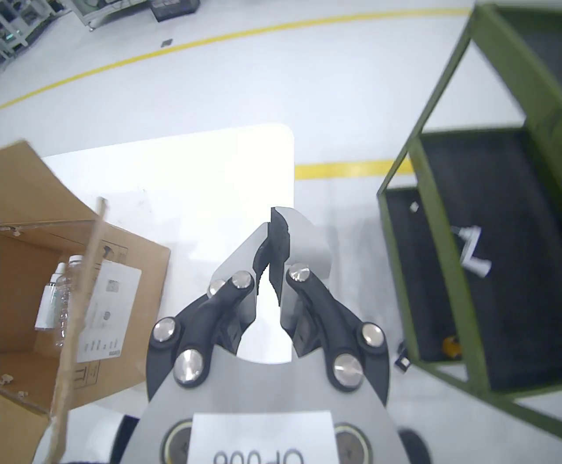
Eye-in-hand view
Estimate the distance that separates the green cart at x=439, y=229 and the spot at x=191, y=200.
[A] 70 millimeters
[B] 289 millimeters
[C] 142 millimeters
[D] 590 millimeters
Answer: [D] 590 millimeters
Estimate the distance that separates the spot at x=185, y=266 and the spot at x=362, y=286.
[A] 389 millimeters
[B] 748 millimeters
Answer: [B] 748 millimeters
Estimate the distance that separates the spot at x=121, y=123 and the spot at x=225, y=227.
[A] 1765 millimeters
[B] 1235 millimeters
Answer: [A] 1765 millimeters
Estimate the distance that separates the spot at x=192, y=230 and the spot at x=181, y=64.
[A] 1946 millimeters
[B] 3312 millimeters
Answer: [A] 1946 millimeters
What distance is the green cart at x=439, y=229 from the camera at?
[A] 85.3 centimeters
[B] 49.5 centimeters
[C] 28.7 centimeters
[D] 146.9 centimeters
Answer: [B] 49.5 centimeters
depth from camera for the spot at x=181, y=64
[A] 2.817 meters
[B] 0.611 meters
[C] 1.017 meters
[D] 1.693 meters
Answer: [D] 1.693 meters
